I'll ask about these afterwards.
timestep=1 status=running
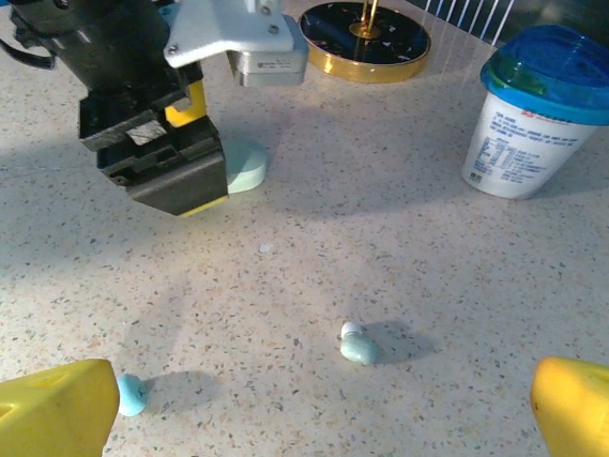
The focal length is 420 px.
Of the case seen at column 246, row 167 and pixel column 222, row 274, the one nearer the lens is pixel column 222, row 274.
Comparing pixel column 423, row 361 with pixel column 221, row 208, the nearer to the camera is pixel column 423, row 361.
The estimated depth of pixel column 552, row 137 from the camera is 28 cm.
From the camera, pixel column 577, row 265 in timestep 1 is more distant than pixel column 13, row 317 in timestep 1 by 5 cm.
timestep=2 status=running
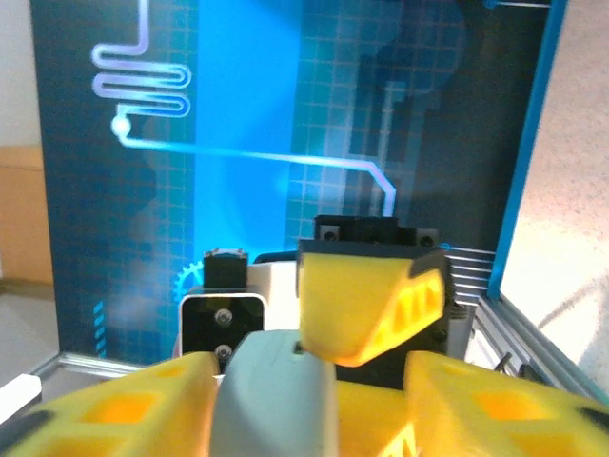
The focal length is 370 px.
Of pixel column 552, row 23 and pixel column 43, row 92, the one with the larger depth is pixel column 43, row 92.
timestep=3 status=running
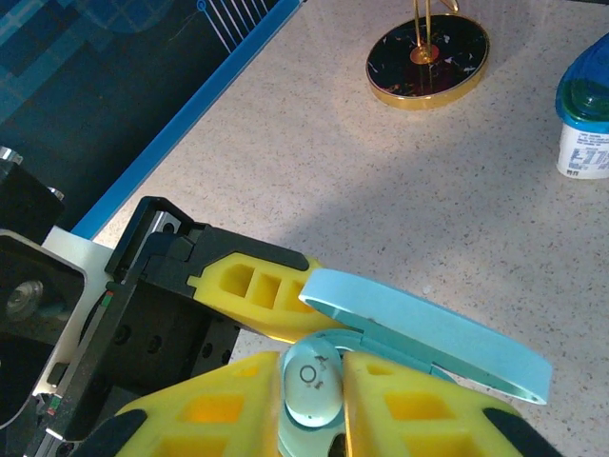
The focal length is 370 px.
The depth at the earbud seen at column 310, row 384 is 10 cm.
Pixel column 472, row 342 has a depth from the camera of 8 cm.
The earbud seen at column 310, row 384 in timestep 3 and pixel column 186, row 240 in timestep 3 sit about 6 cm from each other.
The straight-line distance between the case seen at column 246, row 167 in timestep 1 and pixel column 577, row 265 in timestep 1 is 26 cm.
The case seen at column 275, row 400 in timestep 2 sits 8 cm from the camera.
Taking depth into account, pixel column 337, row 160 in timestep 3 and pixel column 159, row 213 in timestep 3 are 36 cm apart.
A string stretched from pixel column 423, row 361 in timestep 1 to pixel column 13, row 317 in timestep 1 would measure 25 cm.
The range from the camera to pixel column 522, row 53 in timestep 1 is 29 cm.
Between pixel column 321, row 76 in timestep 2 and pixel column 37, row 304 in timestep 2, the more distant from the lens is pixel column 37, row 304 in timestep 2.
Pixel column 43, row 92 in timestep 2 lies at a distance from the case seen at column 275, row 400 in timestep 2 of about 91 cm.
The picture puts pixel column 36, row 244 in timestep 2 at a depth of 164 cm.
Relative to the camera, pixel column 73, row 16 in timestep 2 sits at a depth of 71 cm.
